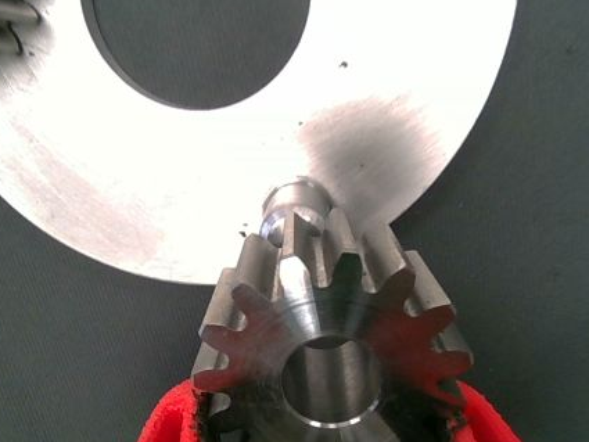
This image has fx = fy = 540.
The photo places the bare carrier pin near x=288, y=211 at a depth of 98 mm.
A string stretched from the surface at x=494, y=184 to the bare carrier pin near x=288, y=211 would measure 62 mm.
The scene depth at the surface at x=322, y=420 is 83 mm.
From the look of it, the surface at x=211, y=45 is 129 mm from the camera.
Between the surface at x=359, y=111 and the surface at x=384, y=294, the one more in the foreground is the surface at x=384, y=294.
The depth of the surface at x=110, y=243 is 138 mm.
